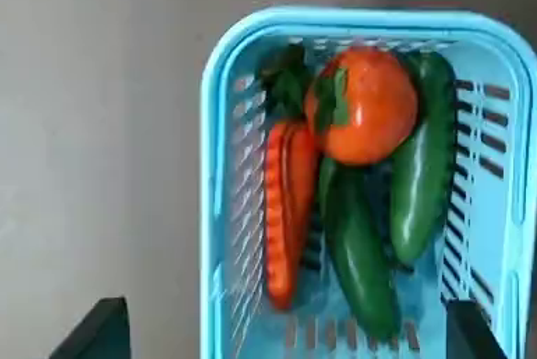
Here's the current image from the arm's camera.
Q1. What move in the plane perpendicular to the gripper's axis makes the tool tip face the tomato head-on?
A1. 3.8 cm to the right / 3.6 cm up

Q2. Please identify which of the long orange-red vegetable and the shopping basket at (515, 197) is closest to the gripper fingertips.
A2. the shopping basket

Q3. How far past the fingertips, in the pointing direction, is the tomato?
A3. ~22.6 cm

